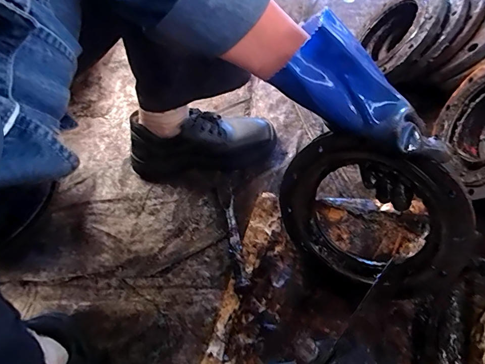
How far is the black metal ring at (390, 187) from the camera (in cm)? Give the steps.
Endpoints: (280, 186), (474, 247)
True size ≈ 26.1 cm
Size in pixels = √((474 − 280)² + (247 − 186)²) = 203 px
Focal length ≈ 350 px
Depth = focal length × true size ÷ size in pixels = 350 × 26.1 ÷ 203 = 45.0 cm
